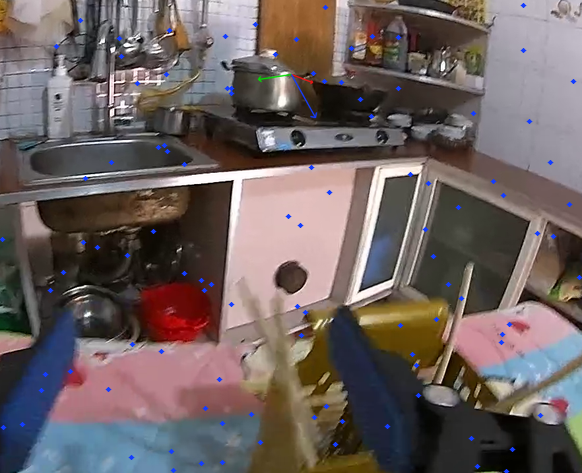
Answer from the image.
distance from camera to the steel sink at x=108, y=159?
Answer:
105 centimeters
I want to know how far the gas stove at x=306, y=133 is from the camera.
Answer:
125 centimeters
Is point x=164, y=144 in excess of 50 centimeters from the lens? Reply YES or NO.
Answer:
YES
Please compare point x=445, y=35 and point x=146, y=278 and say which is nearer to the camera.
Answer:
point x=146, y=278
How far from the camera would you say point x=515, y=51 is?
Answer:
165 centimeters
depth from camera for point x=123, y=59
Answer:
116 centimeters
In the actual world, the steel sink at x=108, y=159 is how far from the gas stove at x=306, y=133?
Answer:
61 centimeters
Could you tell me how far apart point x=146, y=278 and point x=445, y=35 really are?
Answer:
183 centimeters
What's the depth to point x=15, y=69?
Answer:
102 centimeters
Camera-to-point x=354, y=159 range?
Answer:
134 centimeters
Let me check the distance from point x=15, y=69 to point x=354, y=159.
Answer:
118 centimeters
